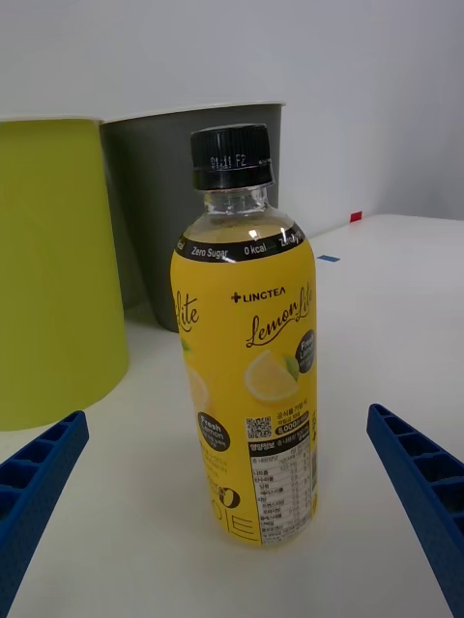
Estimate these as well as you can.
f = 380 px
Can the camera see the light green bin right now? Return a boolean. True
Let me know whether the gray bin at <160, 207> is farther from the camera than 65 centimeters. Return a boolean. False
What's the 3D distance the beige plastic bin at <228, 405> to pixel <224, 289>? The camera can't see the beige plastic bin from here.
Guess how far pixel <409, 368> is from the lens. Approx. 34 centimeters
small PET bottle visible? Return a boolean. True
How far into the scene is pixel <41, 556>, counting from the camera? Approx. 21 centimeters
